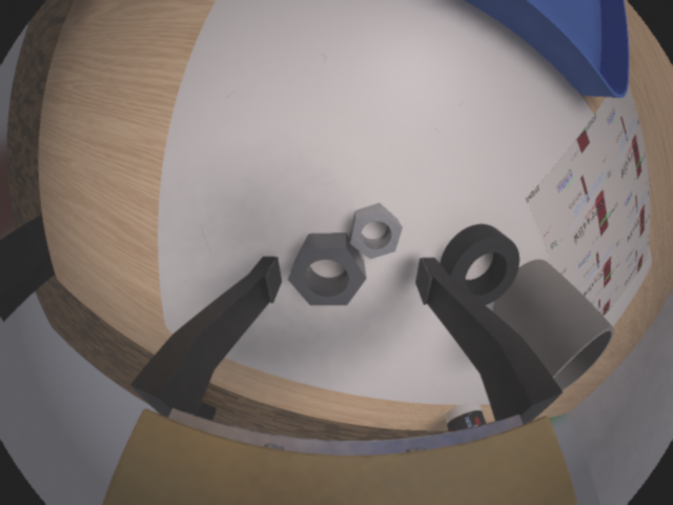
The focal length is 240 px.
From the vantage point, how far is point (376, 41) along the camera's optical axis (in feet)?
0.292

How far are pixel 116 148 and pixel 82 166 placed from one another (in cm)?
6.1

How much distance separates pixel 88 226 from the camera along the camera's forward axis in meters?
0.142

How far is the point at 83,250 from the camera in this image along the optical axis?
155 millimetres

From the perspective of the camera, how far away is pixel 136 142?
0.112 m

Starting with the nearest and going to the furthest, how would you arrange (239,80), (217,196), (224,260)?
1. (239,80)
2. (217,196)
3. (224,260)

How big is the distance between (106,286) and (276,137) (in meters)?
0.249

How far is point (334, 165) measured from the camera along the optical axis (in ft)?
0.402

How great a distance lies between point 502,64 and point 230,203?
18.7cm

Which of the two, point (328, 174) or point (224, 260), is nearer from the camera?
point (328, 174)

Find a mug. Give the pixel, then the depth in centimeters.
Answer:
[554, 321], 10.0 centimeters

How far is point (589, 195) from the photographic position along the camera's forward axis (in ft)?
0.376

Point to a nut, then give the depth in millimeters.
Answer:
[324,285], 147 millimeters

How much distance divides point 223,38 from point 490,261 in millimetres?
224

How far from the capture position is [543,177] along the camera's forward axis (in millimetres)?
115

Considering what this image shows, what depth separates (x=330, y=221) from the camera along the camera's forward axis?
0.137m

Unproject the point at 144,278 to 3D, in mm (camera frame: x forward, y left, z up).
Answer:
(164, 171, -23)

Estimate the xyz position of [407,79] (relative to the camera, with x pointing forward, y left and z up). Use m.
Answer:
(0.098, -0.037, 0.090)

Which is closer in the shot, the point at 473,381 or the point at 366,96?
the point at 366,96
